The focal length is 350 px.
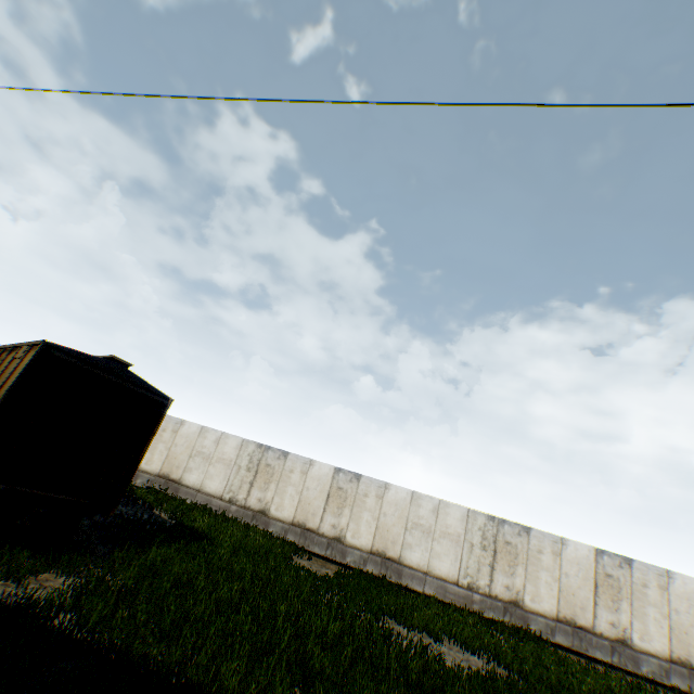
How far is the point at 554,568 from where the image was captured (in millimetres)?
13781

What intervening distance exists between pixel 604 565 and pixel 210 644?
1515 centimetres

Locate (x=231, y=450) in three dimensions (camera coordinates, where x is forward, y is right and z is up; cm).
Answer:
(1734, -577, -518)

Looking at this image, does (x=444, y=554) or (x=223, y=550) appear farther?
(x=444, y=554)

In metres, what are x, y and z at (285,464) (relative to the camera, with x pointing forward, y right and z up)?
(16.72, -2.95, -5.67)

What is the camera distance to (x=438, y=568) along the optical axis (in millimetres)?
14297

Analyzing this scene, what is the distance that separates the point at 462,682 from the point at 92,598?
24.3ft

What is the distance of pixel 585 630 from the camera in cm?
1295

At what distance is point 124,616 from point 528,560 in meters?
14.2

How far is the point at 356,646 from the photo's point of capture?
7.59 m

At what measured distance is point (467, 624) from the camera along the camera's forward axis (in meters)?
10.9

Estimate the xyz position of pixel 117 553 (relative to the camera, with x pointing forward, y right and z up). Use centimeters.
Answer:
(798, -527, -475)

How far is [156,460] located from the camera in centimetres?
1767

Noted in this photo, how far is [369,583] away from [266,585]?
4649mm

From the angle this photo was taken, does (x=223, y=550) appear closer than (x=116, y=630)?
No

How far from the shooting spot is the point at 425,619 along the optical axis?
10484 mm

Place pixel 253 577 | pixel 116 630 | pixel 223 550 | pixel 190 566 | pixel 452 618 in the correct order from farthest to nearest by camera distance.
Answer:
pixel 452 618 → pixel 223 550 → pixel 253 577 → pixel 190 566 → pixel 116 630

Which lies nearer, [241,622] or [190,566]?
[241,622]

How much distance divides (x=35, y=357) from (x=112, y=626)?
18.1 feet

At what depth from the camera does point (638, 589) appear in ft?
43.3

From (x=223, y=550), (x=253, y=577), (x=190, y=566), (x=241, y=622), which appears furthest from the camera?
(x=223, y=550)

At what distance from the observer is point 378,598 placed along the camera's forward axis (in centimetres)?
1120

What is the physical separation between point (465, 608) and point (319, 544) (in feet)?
20.3
